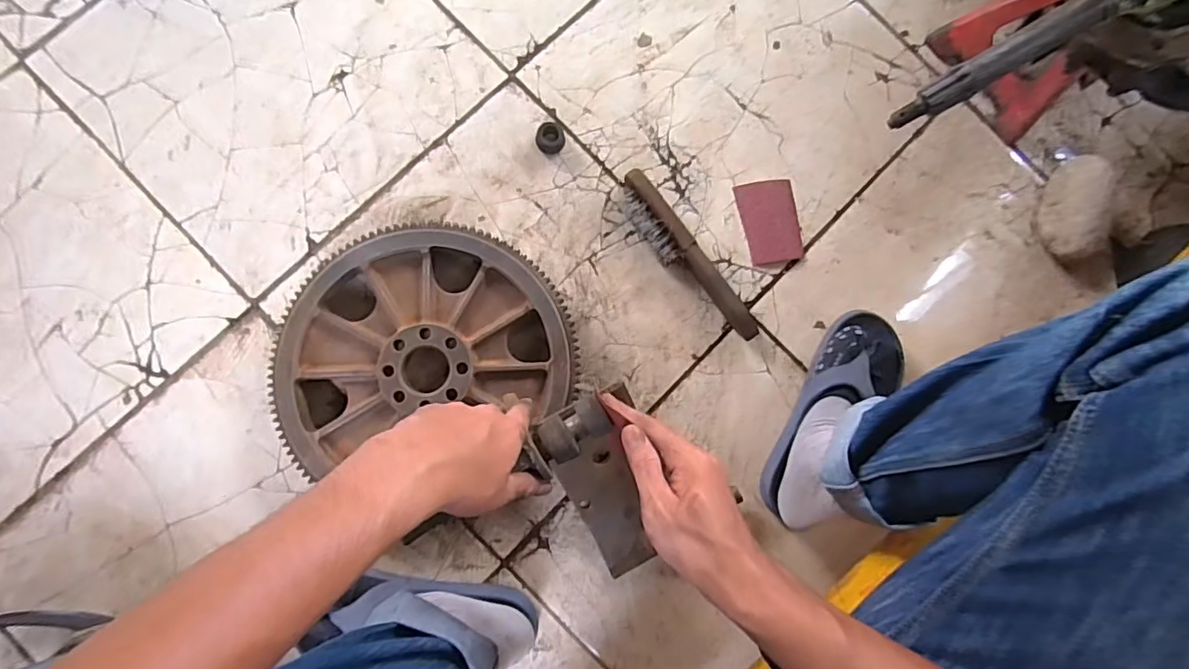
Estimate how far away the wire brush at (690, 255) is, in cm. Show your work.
Edges: (628, 172), (754, 337)
Actual size across the view ≈ 24.3 cm
Size in the image = √((754 - 628)² + (337 - 172)²) = 208 px
Focal length ≈ 560 px
Distance = focal length · actual size / size in the image = 560 · 24.3 / 208 = 65.4 cm
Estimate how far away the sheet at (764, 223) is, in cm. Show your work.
Edges: (760, 181), (779, 266)
Actual size across the view ≈ 10.7 cm
Size in the image = √((779 - 760)² + (266 - 181)²) = 87 px
Distance = focal length · actual size / size in the image = 560 · 10.7 / 87 = 68.9 cm
